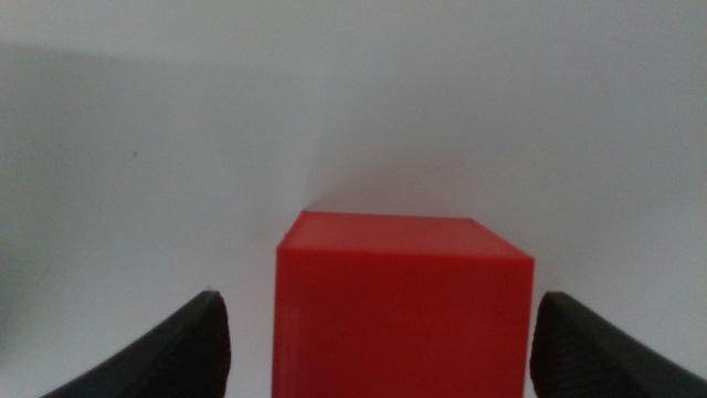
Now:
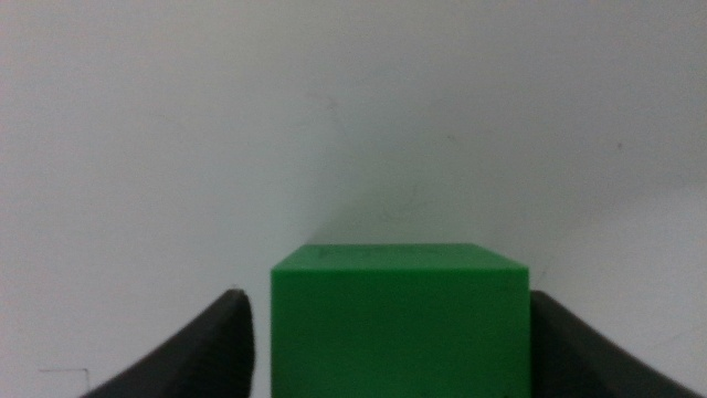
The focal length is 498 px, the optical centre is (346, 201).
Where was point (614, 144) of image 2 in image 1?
[154, 160]
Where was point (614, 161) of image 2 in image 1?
[151, 178]
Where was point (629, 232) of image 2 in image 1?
[155, 250]
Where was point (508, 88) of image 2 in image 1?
[52, 84]
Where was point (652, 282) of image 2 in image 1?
[170, 302]
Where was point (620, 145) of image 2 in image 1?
[159, 162]
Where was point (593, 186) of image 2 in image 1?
[126, 199]
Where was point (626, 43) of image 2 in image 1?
[183, 56]
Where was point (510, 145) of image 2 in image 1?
[47, 144]
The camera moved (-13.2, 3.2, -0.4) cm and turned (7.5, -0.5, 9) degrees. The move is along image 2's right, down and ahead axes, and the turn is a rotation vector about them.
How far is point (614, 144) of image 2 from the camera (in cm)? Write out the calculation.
In image 1: (154, 160)
Lens distortion: small
Corrected for the turn = (154, 160) rotated by (-7.5, 0.5, -9) degrees = (160, 255)
Parallax in x = 160 - 614 = -454 px
Pixels from centre = 160 - 346 = -186 px
Depth = (focal length * move right - pixels from centre * move ahead) / parallax = (498 * (-13.2) - (-186) * (-0.4)) / (-454) = (-6573.6 - 74.4) / (-454) = -6648 / (-454) = 14.6 cm
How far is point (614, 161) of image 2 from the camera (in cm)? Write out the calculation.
In image 1: (151, 178)
Lens distortion: small
Corrected for the turn = (151, 178) rotated by (-7.5, 0.5, -9) degrees = (159, 274)
Parallax in x = 159 - 614 = -455 px
Pixels from centre = 159 - 346 = -187 px
Depth = (focal length * move right - pixels from centre * move ahead) / parallax = (498 * (-13.2) - (-187) * (-0.4)) / (-455) = (-6573.6 - 74.8) / (-455) = -6648.4 / (-455) = 14.6 cm
